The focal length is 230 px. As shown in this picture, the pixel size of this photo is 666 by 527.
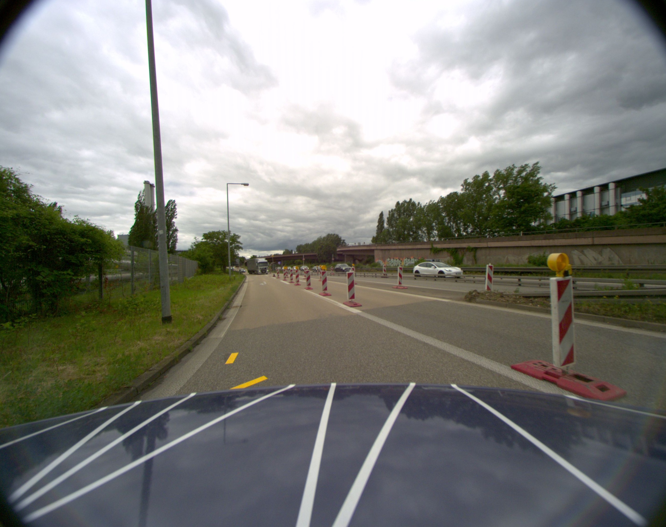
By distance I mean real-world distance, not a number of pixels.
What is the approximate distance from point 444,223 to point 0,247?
6093 cm

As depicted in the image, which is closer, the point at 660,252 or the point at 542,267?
the point at 542,267

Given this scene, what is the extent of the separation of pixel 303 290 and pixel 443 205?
53835 mm

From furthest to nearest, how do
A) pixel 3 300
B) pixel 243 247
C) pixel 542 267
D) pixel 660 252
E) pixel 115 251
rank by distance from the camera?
1. pixel 243 247
2. pixel 660 252
3. pixel 542 267
4. pixel 115 251
5. pixel 3 300

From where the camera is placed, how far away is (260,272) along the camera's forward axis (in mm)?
54643

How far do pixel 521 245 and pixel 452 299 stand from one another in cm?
2318

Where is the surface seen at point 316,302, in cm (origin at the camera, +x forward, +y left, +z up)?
(1059, 79, -164)

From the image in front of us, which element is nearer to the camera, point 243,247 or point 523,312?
point 523,312

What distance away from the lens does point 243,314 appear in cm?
866

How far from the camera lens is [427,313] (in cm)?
810

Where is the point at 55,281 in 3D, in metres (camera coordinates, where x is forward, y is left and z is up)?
(6.72, 8.01, -0.44)

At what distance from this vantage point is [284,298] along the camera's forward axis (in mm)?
12439

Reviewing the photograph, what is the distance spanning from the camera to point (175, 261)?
19276mm

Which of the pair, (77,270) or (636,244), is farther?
(636,244)

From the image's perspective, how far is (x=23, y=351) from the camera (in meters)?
4.52

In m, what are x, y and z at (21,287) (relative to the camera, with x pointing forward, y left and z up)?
(5.83, 7.81, -0.52)

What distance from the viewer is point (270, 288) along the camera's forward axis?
60.2 feet

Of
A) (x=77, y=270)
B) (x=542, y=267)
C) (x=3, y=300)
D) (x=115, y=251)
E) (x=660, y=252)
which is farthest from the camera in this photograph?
(x=660, y=252)

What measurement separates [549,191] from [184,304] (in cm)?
5651

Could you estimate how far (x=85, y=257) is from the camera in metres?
7.44

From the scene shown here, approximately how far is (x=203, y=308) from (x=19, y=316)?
167 inches

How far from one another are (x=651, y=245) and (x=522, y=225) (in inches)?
772

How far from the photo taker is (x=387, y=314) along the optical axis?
8.27 m
